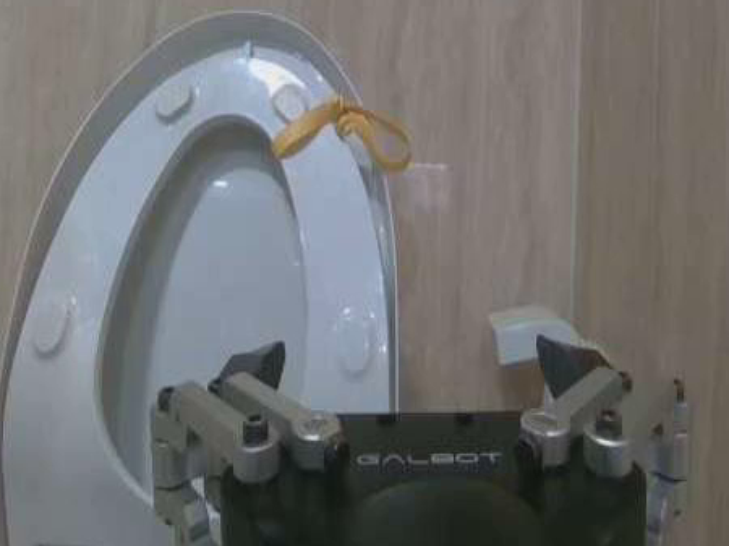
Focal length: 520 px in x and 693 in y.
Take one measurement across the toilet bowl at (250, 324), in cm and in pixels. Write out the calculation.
Actual size ≈ 37.9 cm
Opposite edges: (21, 274), (396, 356)
Size in pixels = √((396 − 21)² + (356 − 274)²) = 384 px
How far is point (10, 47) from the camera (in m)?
0.723
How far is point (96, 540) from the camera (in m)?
0.495
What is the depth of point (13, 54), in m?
0.722
